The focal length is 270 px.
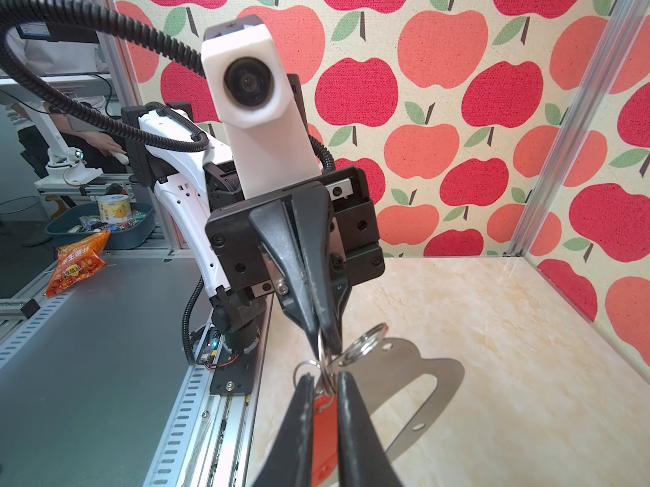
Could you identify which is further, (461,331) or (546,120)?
(546,120)

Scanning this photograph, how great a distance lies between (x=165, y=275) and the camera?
69.5 centimetres

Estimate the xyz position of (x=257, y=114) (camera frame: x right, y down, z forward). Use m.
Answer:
(-0.033, -0.059, 0.131)

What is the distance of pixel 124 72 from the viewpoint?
21.79 inches

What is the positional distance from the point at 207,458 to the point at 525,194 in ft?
3.001

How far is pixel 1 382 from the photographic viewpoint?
1.566 feet

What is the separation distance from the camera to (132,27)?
11.0 centimetres

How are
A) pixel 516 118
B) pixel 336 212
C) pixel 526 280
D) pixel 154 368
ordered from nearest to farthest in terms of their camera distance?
pixel 336 212 < pixel 154 368 < pixel 516 118 < pixel 526 280

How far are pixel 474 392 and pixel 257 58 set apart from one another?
568 mm

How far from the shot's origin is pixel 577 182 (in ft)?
2.182

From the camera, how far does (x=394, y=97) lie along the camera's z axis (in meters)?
0.614

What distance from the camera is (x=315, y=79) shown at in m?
0.587

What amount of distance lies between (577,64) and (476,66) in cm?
23.2

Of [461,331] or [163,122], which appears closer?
[163,122]

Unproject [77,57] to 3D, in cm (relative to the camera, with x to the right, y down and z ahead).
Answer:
(-59.5, -41.9, 63.8)

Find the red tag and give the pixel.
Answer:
(325,415)

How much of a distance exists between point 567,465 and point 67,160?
1578mm

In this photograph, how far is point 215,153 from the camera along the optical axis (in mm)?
329
